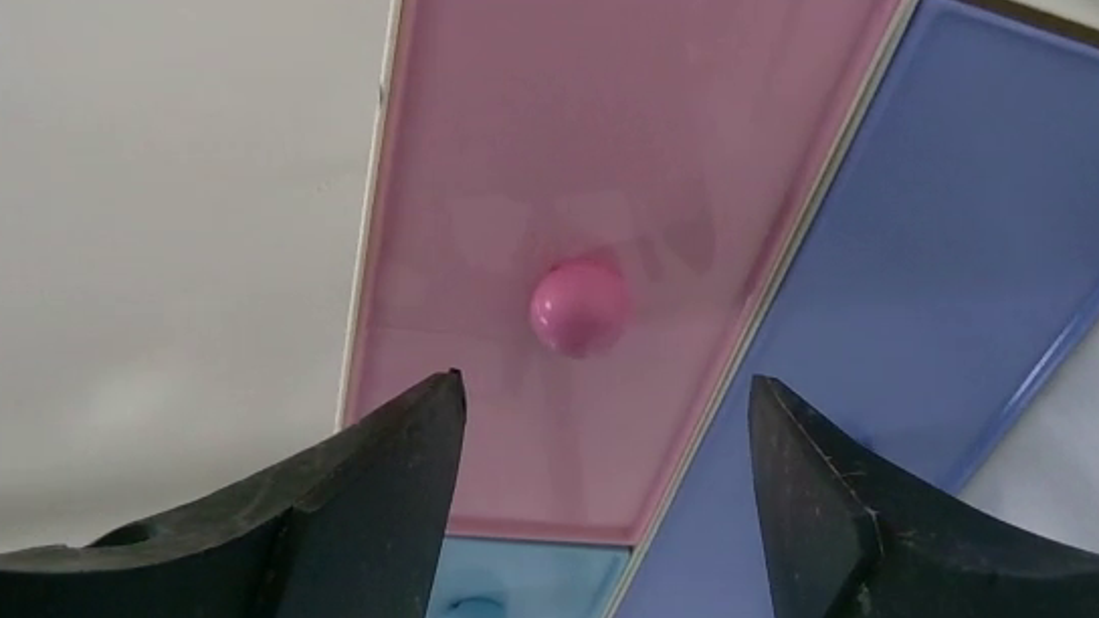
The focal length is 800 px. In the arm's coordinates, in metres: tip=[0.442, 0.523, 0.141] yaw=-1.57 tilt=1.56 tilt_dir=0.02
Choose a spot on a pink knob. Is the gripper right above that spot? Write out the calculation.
Pink knob: pixel (582, 295)
Where the gripper would land: (1072, 482)
Offset right in the picture ~ 0.012 m (measured parallel to the ground, though from here the point appears left of the landing spot)
Offset up in the picture ~ 0.011 m
Picture right, in the arm's axes = (cos(yaw), sin(yaw)) = (cos(-1.57), sin(-1.57)) = (0.001, -1.000)
Picture up, in the arm's axes = (-sin(yaw), cos(yaw)) = (1.000, 0.001)
Move = offset right * picture right + offset up * picture up = 0.012 * (0.001, -1.000) + 0.011 * (1.000, 0.001) = (0.011, -0.012) m
New position = tip + move = (0.442, 0.523) + (0.011, -0.012) = (0.453, 0.511) m
Distance to move = sqrt(0.011**2 + (-0.012)**2) = 0.016 m
Lined up (within 0.02 m)? 0.016 < 0.02, so yes
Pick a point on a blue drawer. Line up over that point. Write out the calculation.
Blue drawer: pixel (1023, 162)
Where the gripper would land: (1072, 482)
Offset right in the picture ~ 0.051 m (measured parallel to the ground, though from here the point appears left of the landing spot)
Offset up in the picture ~ 0.036 m
Picture right, in the arm's axes = (cos(yaw), sin(yaw)) = (cos(-1.57), sin(-1.57)) = (0.001, -1.000)
Picture up, in the arm's axes = (-sin(yaw), cos(yaw)) = (1.000, 0.001)
Move = offset right * picture right + offset up * picture up = 0.051 * (0.001, -1.000) + 0.036 * (1.000, 0.001) = (0.036, -0.051) m
New position = tip + move = (0.442, 0.523) + (0.036, -0.051) = (0.478, 0.472) m
Distance to move = sqrt(0.036**2 + (-0.051)**2) = 0.062 m
Lined up to begin with (within 0.02 m)? 0.062 >= 0.02, so no
